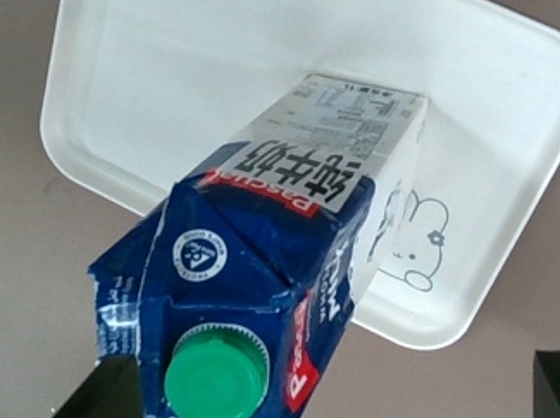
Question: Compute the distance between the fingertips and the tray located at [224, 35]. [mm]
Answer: 265

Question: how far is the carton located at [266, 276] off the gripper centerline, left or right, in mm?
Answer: 25 to the left

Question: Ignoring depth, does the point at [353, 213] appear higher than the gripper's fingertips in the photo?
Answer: yes

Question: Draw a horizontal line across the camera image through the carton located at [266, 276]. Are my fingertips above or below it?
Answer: below

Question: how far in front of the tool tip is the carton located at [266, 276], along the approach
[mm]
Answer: 49

